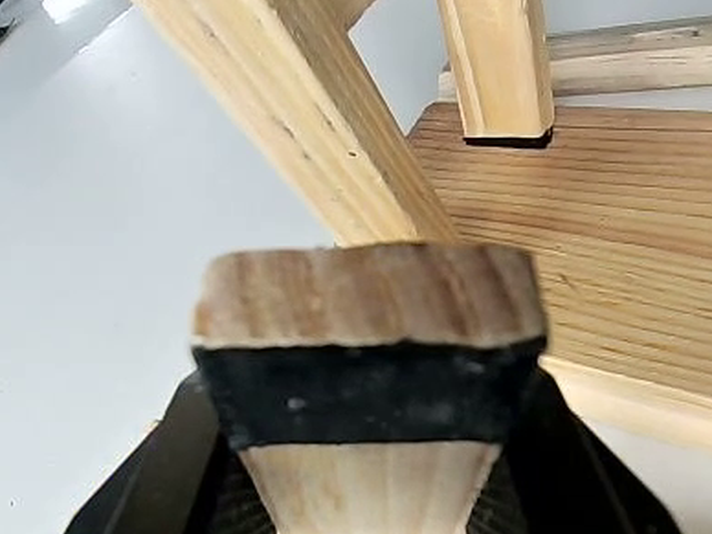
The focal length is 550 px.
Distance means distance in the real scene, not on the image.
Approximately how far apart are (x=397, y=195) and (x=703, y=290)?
10.4 cm

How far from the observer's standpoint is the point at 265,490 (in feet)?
0.22

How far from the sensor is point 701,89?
0.921 ft

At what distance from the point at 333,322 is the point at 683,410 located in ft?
0.48

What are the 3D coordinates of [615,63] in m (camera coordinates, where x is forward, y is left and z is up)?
(0.286, -0.128, 0.100)

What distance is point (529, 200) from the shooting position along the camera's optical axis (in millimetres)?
225

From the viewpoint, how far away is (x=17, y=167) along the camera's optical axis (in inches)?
16.74

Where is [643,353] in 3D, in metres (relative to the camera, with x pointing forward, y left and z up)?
(0.168, -0.087, -0.026)

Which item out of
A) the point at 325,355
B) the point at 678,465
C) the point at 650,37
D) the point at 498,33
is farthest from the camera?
the point at 650,37

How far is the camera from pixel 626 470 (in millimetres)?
64

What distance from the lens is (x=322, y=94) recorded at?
0.13m

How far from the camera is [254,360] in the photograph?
0.05 m

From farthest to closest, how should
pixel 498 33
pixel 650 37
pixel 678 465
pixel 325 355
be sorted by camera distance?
pixel 650 37
pixel 498 33
pixel 678 465
pixel 325 355

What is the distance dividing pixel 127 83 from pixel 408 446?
1.602ft

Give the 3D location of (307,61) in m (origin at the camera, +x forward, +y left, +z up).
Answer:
(0.124, 0.011, 0.044)

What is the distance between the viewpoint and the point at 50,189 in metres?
0.39

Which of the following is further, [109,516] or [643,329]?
[643,329]

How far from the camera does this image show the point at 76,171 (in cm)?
39.7

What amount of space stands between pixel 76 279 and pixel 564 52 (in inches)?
11.26

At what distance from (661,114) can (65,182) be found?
14.17 inches

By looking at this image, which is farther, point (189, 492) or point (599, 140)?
point (599, 140)

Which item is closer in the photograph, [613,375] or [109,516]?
[109,516]

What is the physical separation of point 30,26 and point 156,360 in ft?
1.90
